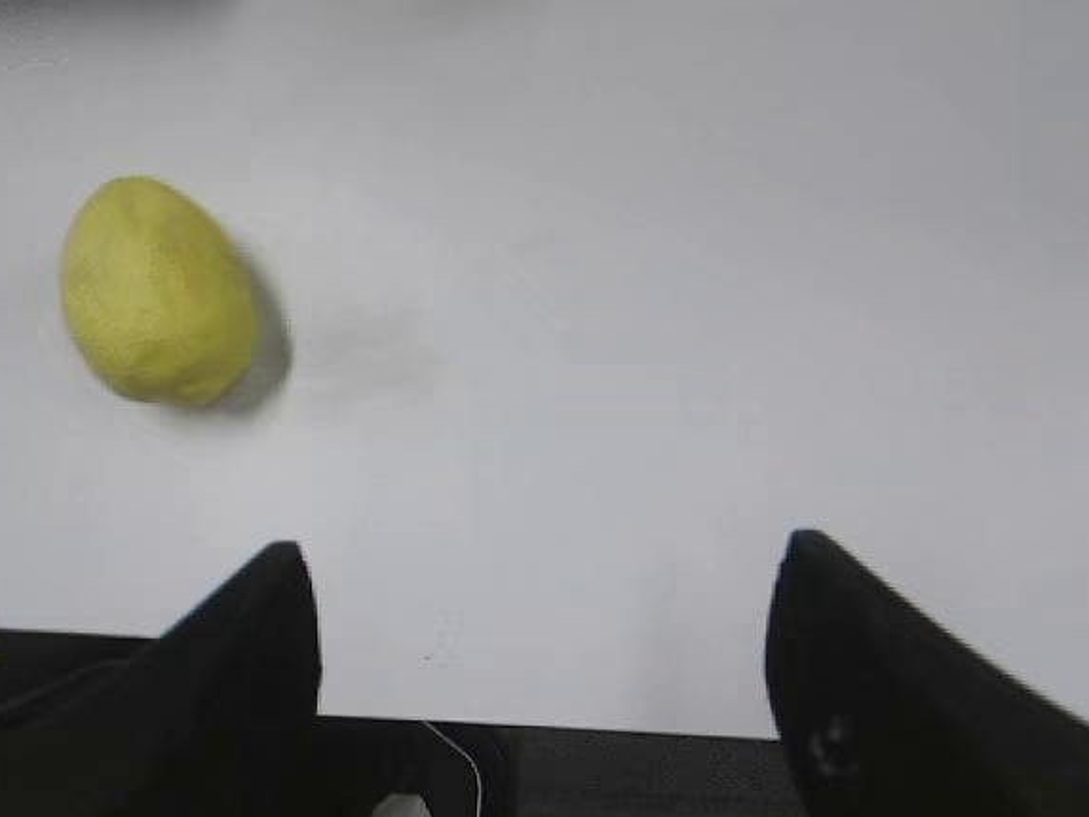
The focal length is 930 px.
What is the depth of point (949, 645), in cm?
9.1
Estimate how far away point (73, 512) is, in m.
0.364
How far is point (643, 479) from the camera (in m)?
0.361
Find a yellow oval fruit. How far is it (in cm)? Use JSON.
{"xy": [156, 289], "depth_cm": 31.6}
